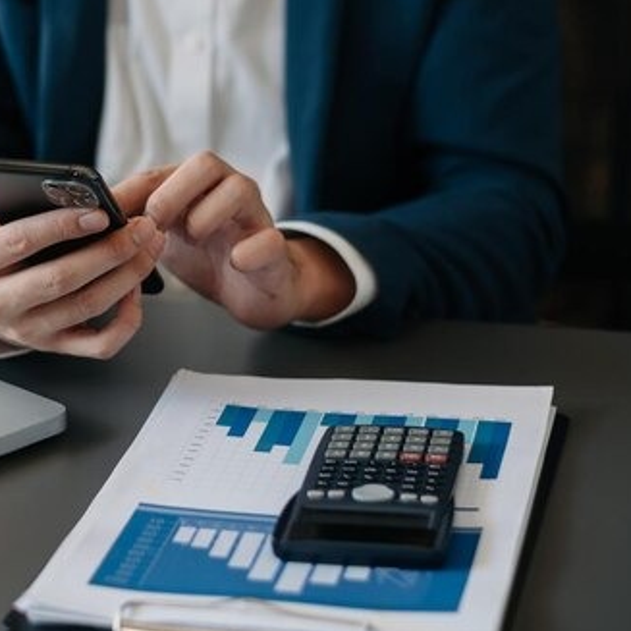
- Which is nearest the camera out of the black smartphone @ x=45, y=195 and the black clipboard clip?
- The black clipboard clip
